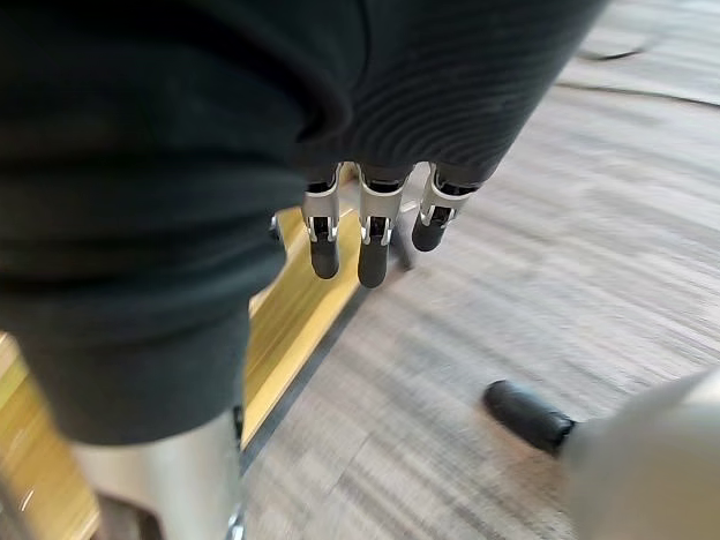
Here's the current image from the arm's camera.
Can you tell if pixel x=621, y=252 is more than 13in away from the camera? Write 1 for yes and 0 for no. 1
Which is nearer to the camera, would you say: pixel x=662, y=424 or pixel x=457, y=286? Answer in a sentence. Pretty sure it's pixel x=662, y=424.
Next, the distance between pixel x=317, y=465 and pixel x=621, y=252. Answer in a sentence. They're about 23.3in apart.
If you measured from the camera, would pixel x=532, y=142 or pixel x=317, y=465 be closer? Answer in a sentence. Pixel x=317, y=465 is the nearer one.
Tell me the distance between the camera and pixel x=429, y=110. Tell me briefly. 2.5in, roughly.
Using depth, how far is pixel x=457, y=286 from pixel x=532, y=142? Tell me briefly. About 12.7in.
